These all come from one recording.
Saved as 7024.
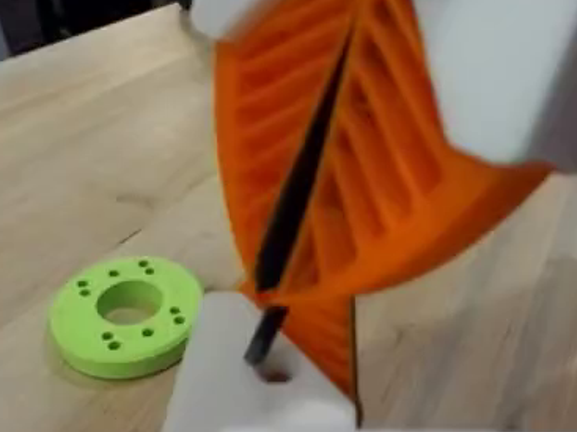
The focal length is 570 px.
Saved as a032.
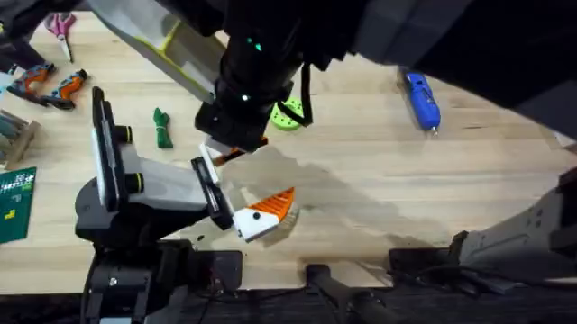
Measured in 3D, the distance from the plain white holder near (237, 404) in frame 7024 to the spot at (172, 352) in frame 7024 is 23.9 cm.
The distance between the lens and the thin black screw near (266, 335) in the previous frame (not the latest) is 13.1 cm.
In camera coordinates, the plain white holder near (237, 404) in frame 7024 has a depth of 11.2 cm.
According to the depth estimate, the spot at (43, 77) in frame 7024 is 64.8 cm from the camera.
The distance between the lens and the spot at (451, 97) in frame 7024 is 9.9 cm.
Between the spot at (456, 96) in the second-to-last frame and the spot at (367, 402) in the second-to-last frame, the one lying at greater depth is the spot at (367, 402) in the second-to-last frame.
